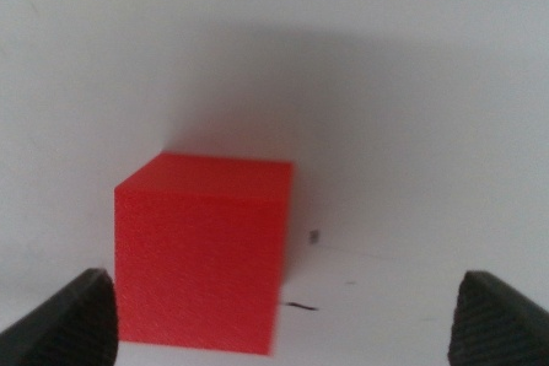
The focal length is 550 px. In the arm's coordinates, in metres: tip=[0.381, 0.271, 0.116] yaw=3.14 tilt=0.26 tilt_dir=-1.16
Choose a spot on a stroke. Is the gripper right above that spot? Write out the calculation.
Stroke: at (300, 306)
Where the gripper would land: (295, 231)
Offset right in the image ~ 0.002 m
Offset up in the image ~ -0.029 m
Image right, in the arm's axes = (cos(yaw), sin(yaw)) = (cos(3.14), sin(3.14)) = (-1.000, 0.002)
Image up, in the arm's axes = (-sin(yaw), cos(yaw)) = (-0.002, -1.000)
Move = offset right * image right + offset up * image up = 0.002 * (-1.000, 0.002) + (-0.029) * (-0.002, -1.000) = (-0.002, 0.029) m
Goal = tip + move = (0.381, 0.271) + (-0.002, 0.029) = (0.379, 0.300) m
Distance to move = sqrt((-0.002)**2 + 0.029**2) = 0.029 m
Lined up (within 0.02 m)? 0.029 >= 0.02, so no
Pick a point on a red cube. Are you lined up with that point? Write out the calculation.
Red cube: at (203, 248)
Where the gripper would land: (295, 231)
Offset right in the image ~ -0.023 m
Offset up in the image ~ 0.006 m, after correcting for the viewing angle (in raw pixels, the point is below the landing spot)
Image right, in the arm's axes = (cos(yaw), sin(yaw)) = (cos(3.14), sin(3.14)) = (-1.000, 0.002)
Image up, in the arm's axes = (-sin(yaw), cos(yaw)) = (-0.002, -1.000)
Move = offset right * image right + offset up * image up = -0.023 * (-1.000, 0.002) + 0.006 * (-0.002, -1.000) = (0.023, -0.006) m
Goal = tip + move = (0.381, 0.271) + (0.023, -0.006) = (0.404, 0.265) m
Distance to move = sqrt(0.023**2 + (-0.006)**2) = 0.024 m
Lined up (within 0.02 m)? 0.024 >= 0.02, so no
